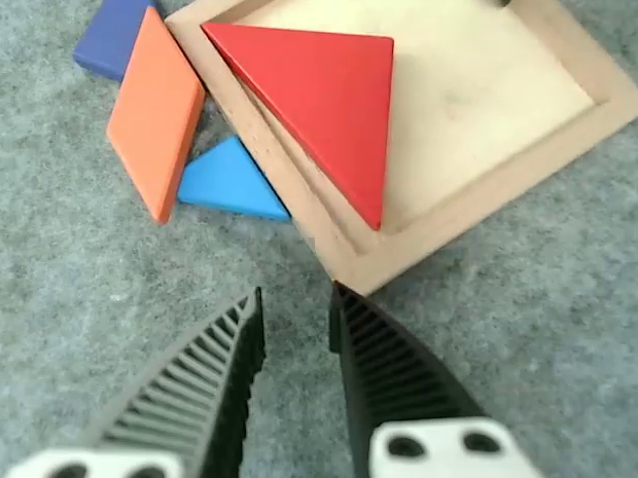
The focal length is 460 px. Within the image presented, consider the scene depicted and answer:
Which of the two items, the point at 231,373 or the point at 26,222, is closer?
the point at 231,373

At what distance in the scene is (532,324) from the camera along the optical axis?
14.5 cm

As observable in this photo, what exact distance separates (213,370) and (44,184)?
10.9cm

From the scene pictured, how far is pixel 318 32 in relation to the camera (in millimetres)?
158

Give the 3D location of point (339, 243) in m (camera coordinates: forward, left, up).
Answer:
(0.150, -0.006, -0.001)

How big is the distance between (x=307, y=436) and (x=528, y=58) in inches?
5.77

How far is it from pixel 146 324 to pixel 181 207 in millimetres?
40

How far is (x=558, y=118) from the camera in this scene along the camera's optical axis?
0.158 m

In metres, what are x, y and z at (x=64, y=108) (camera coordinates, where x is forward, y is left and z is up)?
(0.168, 0.092, 0.047)

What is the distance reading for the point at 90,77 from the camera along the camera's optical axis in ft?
0.561

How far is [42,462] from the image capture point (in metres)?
0.069

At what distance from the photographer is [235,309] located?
0.119m

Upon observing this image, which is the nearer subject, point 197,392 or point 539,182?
point 197,392

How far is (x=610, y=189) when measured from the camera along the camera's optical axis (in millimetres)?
155

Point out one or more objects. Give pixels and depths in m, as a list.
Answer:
- blue triangle [226, 182]: 0.149 m

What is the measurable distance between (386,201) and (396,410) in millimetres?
84

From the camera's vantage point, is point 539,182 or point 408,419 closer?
point 408,419

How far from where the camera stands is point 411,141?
0.159 metres
